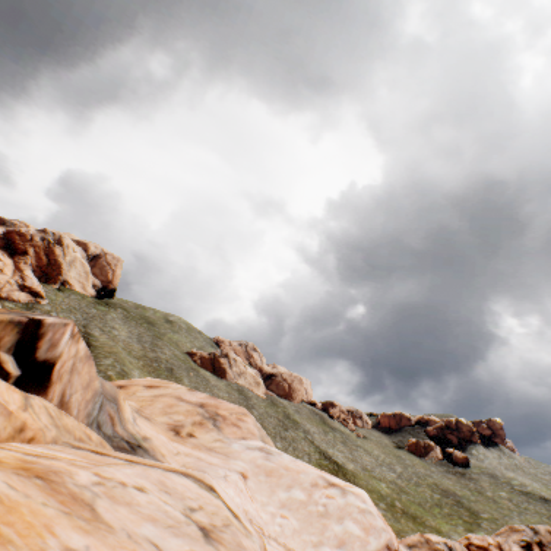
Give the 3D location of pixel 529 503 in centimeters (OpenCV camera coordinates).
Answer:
(4341, 3882, 7462)

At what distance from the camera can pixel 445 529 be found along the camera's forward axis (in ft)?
189

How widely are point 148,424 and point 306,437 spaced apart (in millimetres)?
61596

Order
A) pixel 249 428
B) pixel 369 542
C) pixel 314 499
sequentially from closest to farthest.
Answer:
pixel 369 542, pixel 314 499, pixel 249 428

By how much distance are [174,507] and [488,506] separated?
7895cm

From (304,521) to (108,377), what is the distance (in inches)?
1931

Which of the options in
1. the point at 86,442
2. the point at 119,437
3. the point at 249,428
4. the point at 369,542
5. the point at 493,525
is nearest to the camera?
the point at 86,442

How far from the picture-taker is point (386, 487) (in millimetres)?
66917

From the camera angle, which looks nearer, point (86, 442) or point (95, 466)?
point (95, 466)

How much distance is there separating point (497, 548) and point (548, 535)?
754cm

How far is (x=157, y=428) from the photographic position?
2104cm

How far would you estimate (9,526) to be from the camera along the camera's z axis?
5.31 m

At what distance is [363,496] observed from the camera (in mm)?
20437

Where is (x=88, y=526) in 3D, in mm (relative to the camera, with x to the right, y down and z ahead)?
(-2209, 3061, 6005)

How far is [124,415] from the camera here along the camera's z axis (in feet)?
58.6

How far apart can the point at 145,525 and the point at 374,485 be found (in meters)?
66.9

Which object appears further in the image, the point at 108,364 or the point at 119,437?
the point at 108,364

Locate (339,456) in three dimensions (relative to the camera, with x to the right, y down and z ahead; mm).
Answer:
(10735, 28980, 73759)

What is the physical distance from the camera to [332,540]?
17.4 metres

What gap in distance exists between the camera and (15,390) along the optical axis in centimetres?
983

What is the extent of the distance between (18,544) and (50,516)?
75 cm

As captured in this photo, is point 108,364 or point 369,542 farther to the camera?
point 108,364

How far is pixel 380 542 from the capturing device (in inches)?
701
